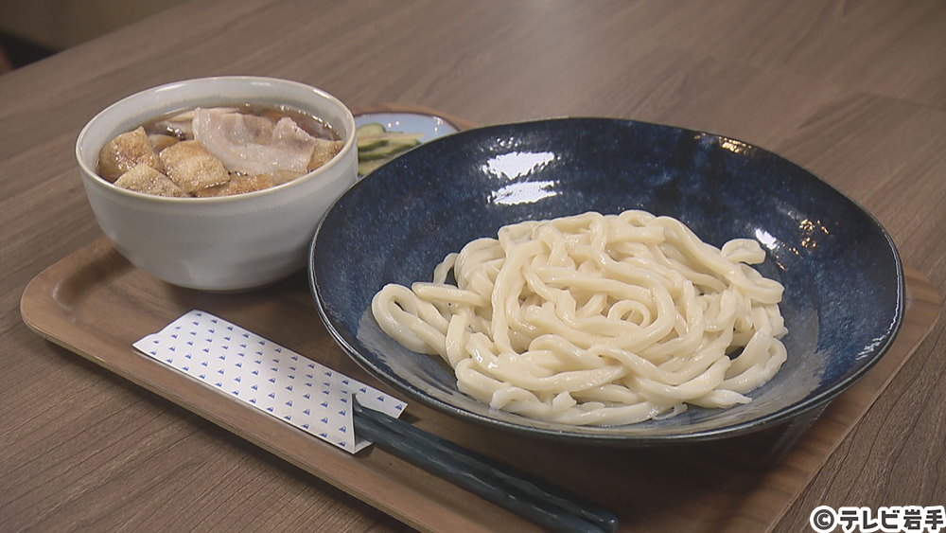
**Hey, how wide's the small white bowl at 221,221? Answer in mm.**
118 mm

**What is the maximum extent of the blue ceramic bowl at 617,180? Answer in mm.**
271 mm

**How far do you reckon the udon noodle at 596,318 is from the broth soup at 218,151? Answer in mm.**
194 mm

